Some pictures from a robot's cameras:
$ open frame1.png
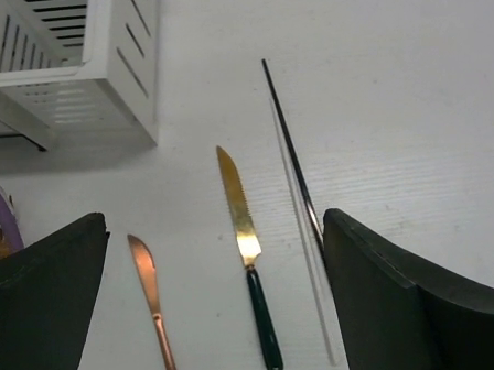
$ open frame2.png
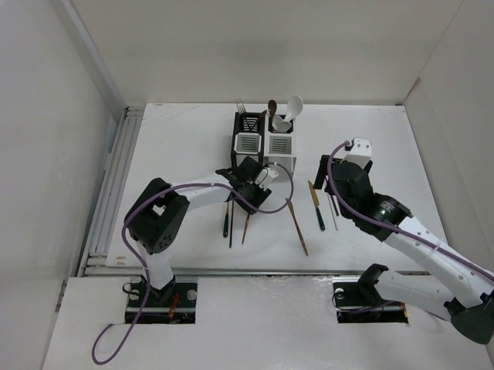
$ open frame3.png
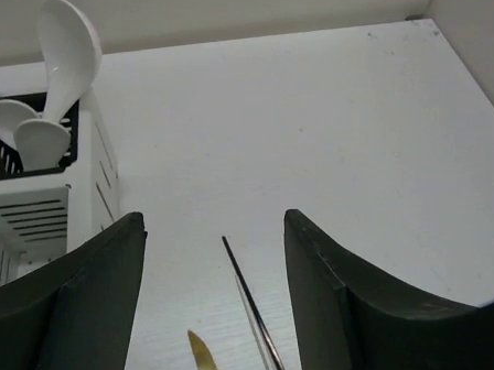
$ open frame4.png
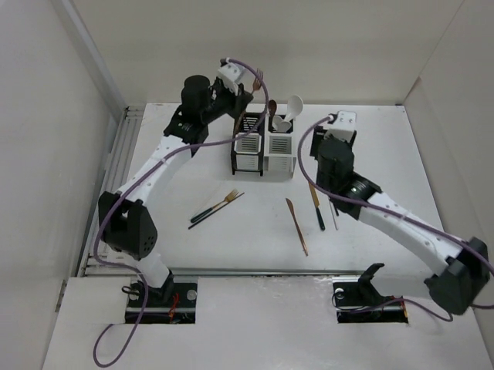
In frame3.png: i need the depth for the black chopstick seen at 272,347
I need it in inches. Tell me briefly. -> About 15.6 inches.
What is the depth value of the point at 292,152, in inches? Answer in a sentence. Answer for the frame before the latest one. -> It's about 20.1 inches away.
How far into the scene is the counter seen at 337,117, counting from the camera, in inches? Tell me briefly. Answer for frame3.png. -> Around 21.4 inches.
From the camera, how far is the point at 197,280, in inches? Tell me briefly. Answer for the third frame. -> 16.7 inches, roughly.
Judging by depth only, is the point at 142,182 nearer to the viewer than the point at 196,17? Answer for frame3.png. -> yes
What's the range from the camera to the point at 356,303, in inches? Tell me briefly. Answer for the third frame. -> 2.8 inches, roughly.
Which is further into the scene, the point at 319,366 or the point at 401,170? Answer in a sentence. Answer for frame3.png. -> The point at 401,170 is the more distant one.
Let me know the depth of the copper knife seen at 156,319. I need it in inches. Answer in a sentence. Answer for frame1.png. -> The camera is 14.3 inches from the copper knife seen at 156,319.
